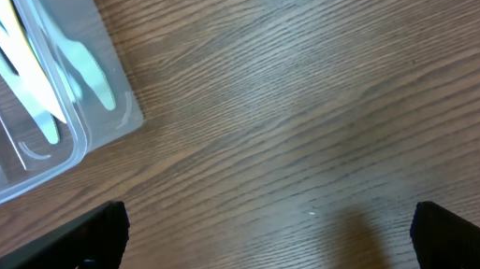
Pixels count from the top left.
(1) hmm, the white plastic utensil seen at (10,39)... left of my hand or right?
Solution: left
(2) How far ahead of the fingertips is the white plastic utensil seen at (10,39), measured along the gripper's pointing direction, in cm? Leave out the unit.
Solution: 23.1
